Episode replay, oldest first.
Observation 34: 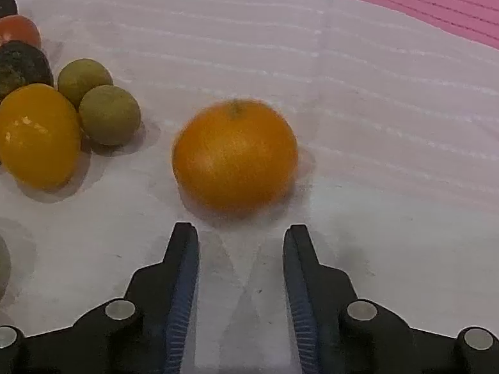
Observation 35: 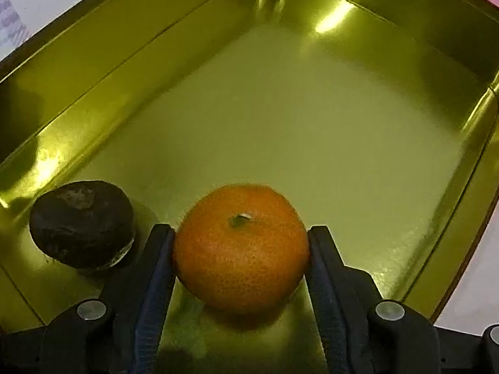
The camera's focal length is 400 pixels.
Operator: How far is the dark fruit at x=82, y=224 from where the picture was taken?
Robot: 125 mm.
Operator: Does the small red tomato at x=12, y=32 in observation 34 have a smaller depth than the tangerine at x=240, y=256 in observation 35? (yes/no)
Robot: No.
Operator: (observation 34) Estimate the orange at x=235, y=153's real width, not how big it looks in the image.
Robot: 39 mm.
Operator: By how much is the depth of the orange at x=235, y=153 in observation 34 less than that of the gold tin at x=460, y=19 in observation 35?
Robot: 64 mm.
